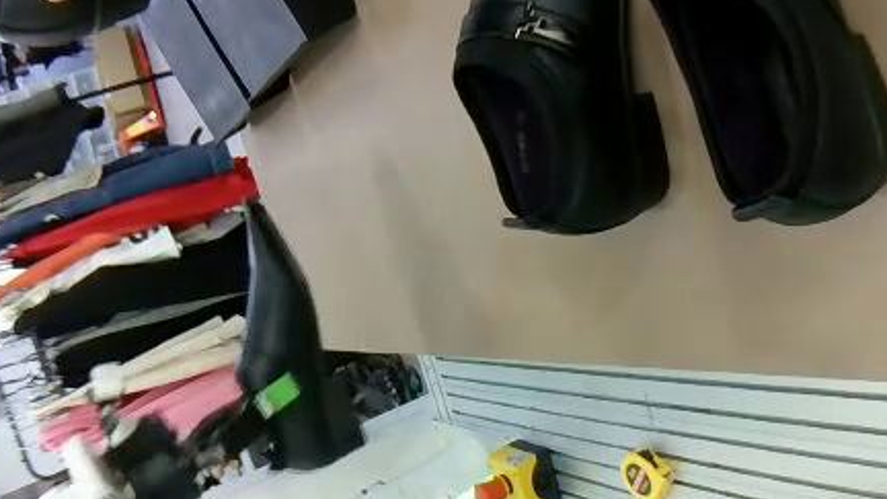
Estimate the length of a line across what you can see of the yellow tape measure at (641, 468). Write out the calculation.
Real size: about 5.8 cm
Edge pixels: (628, 455), (666, 493)
Apparent size = sqrt((666 - 628)^2 + (493 - 455)^2) = 54 px
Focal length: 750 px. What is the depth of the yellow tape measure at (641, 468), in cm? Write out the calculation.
Depth = focal length * real size / apparent size = 750 * 5.8 / 54 = 80.6 cm
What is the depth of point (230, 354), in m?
1.974
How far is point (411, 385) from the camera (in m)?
3.502
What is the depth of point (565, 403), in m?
0.899
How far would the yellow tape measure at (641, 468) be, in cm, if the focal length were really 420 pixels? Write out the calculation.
Depth = focal length * real size / apparent size = 420 * 5.8 / 54 = 45.1 cm
